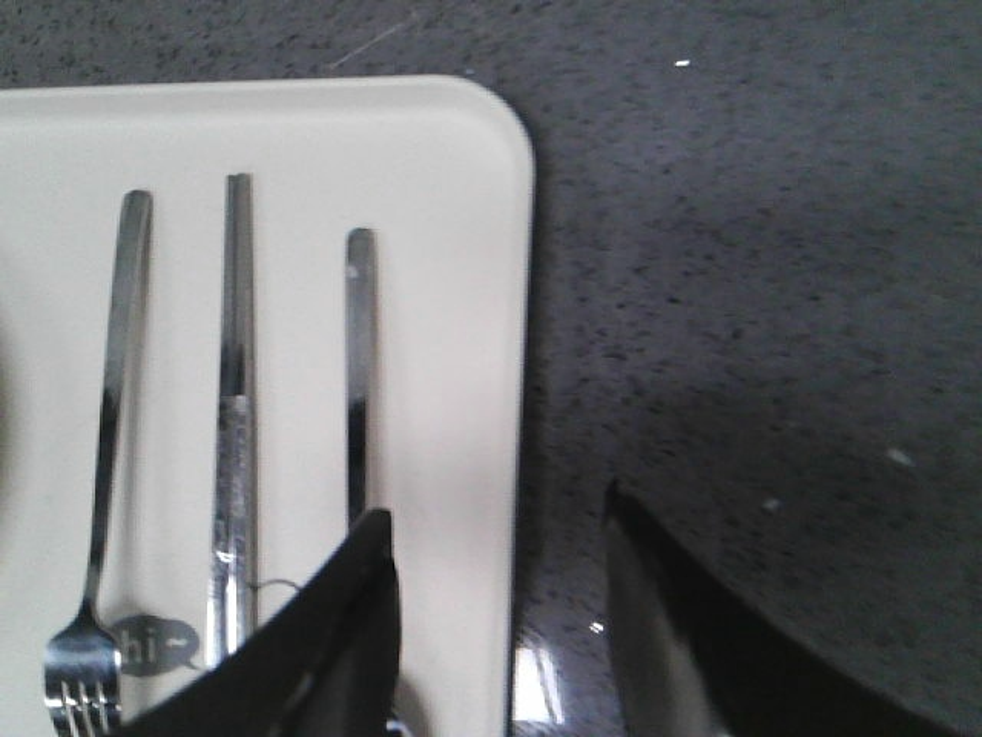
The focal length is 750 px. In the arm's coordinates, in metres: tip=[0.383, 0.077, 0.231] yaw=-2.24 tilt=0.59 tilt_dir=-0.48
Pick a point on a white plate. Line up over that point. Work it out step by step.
White plate: pixel (421, 160)
Going straight down, the gripper lands at: (554, 540)
Error right in the picture ≈ -0.038 m
Error up in the picture ≈ 0.122 m
Picture right, in the arm's axes = (cos(yaw), sin(yaw)) = (cos(-2.24), sin(-2.24)) = (-0.620, -0.784)
Picture up, in the arm's axes = (-sin(yaw), cos(yaw)) = (0.784, -0.620)
Move = error right × picture right + error up × picture up = -0.038 × (-0.620, -0.784) + 0.122 × (0.784, -0.620) = (0.119, -0.046) m
Target = tip + move = (0.383, 0.077) + (0.119, -0.046) = (0.502, 0.031) m
Distance to move = √(0.119² + (-0.046)²) = 0.128 m
Lined up before moving (within 0.02 m)? 0.128 ≥ 0.02, so no
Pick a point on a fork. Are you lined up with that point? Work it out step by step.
Fork: pixel (83, 659)
Going straight down, the gripper lands at: (554, 540)
Error right in the picture ≈ -0.139 m
Error up in the picture ≈ -0.031 m
Picture right, in the arm's axes = (cos(yaw), sin(yaw)) = (cos(-2.24), sin(-2.24)) = (-0.620, -0.784)
Picture up, in the arm's axes = (-sin(yaw), cos(yaw)) = (0.784, -0.620)
Move = error right × picture right + error up × picture up = -0.139 × (-0.620, -0.784) + (-0.031) × (0.784, -0.620) = (0.062, 0.128) m
Target = tip + move = (0.383, 0.077) + (0.062, 0.128) = (0.445, 0.205) m
Distance to move = √(0.062² + 0.128²) = 0.142 m
Lined up (within 0.02 m)? 0.142 ≥ 0.02, so no
